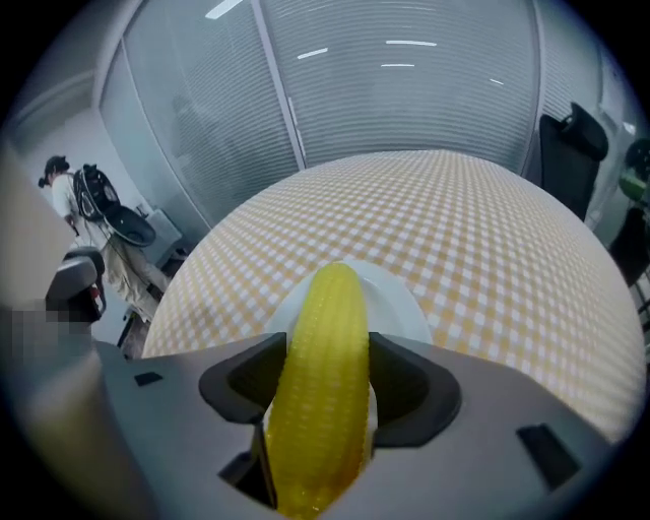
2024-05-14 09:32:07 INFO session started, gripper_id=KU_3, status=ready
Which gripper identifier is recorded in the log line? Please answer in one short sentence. The recorded gripper identifier is KU_3.
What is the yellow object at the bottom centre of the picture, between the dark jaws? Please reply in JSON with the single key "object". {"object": "corn cob"}
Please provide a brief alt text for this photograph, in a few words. Gripper holding corn above a checked tablecloth
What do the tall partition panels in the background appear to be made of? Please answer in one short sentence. The tall panels appear to be made of glass.
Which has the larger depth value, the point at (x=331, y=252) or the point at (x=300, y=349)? It's the point at (x=331, y=252).
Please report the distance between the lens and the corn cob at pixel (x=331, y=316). Roughly 9.1 cm from the viewpoint.
